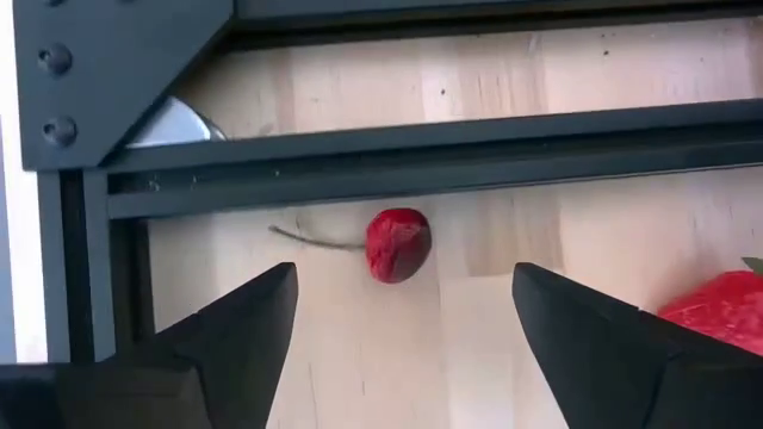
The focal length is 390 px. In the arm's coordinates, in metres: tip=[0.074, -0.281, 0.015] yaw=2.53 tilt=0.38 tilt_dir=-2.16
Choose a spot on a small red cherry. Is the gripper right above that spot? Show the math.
Small red cherry: pixel (397, 244)
Going straight down, the gripper lands at: (412, 272)
Offset right in the image ≈ -0.005 m
Offset up in the image ≈ 0.009 m
Image right, in the arm's axes = (cos(yaw), sin(yaw)) = (cos(2.53), sin(2.53)) = (-0.819, 0.574)
Image up, in the arm's axes = (-sin(yaw), cos(yaw)) = (-0.574, -0.819)
Move = offset right · image right + offset up · image up = -0.005 · (-0.819, 0.574) + 0.009 · (-0.574, -0.819) = (-0.001, -0.010) m
Goal = tip + move = (0.074, -0.281) + (-0.001, -0.010) = (0.073, -0.291) m
Length of the move = √((-0.001)² + (-0.010)²) = 0.010 m
Lined up (within 0.02 m)? 0.010 < 0.02, so yes
